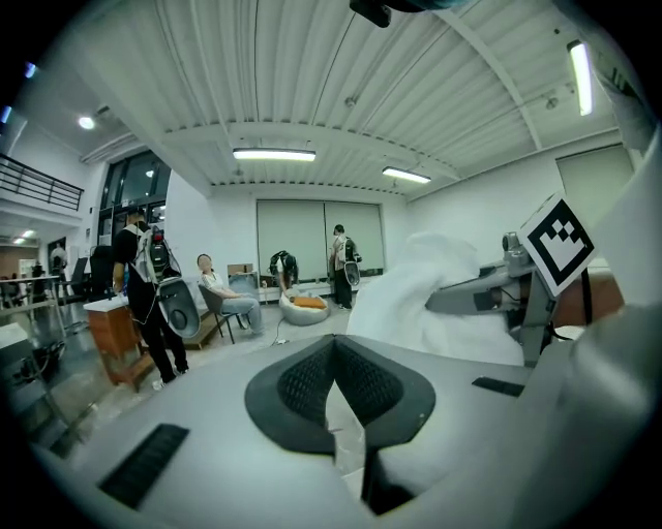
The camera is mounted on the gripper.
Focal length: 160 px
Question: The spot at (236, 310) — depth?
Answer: Approximately 1.77 m.

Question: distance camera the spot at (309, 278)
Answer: Approximately 4.01 m.

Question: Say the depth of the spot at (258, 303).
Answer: Approximately 1.97 m.

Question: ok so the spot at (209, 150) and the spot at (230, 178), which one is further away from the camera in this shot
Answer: The spot at (230, 178).

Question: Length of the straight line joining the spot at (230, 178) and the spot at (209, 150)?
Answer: Approximately 1.08 m.

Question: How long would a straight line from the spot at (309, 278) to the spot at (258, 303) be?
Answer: Approximately 2.08 m.

